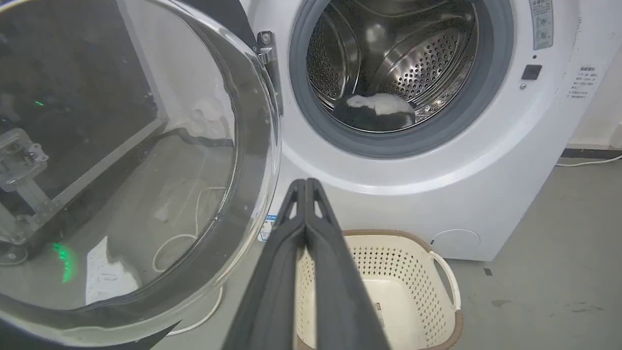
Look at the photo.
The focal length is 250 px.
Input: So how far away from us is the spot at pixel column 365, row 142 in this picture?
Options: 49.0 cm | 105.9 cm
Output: 49.0 cm
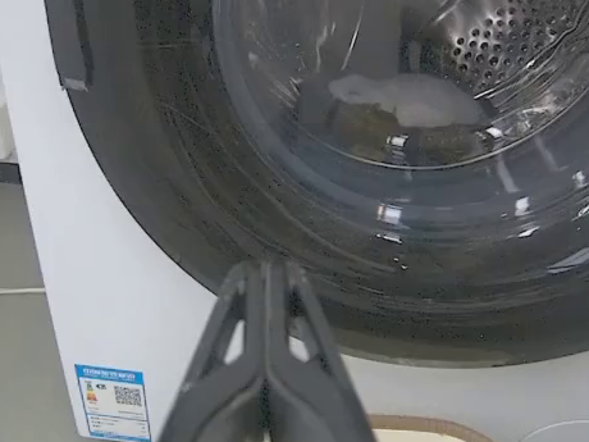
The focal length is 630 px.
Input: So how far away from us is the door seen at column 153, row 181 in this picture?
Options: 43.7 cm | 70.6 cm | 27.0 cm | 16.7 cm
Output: 43.7 cm
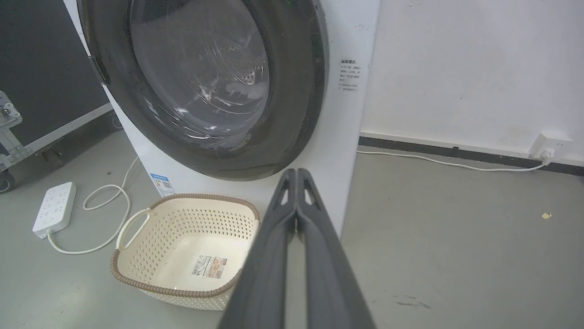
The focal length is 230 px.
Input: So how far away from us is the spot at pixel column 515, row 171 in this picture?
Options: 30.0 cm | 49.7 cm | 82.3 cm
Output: 82.3 cm
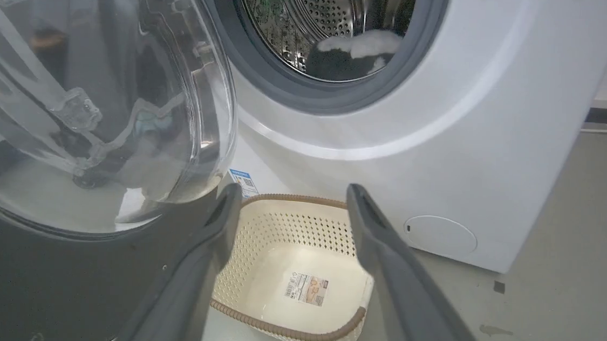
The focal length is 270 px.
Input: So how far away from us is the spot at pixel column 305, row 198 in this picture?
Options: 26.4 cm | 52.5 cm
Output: 52.5 cm
